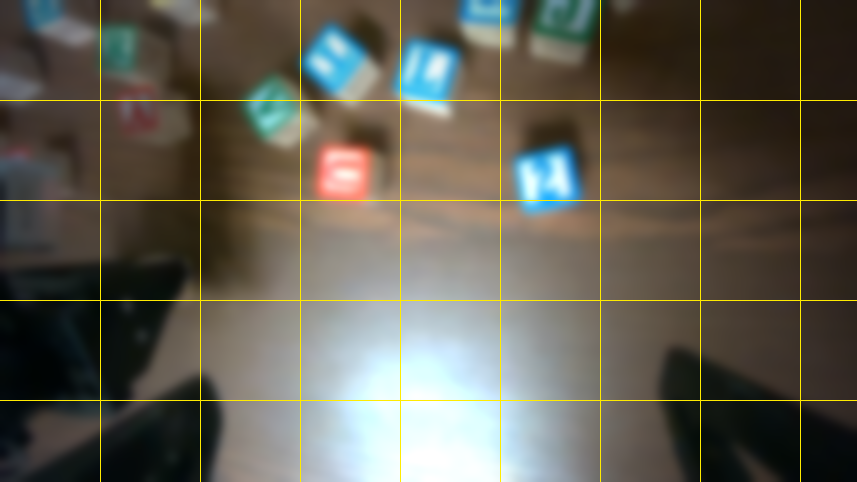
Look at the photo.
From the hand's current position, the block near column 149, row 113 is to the left.
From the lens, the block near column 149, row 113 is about twenty-eight centimetres away.
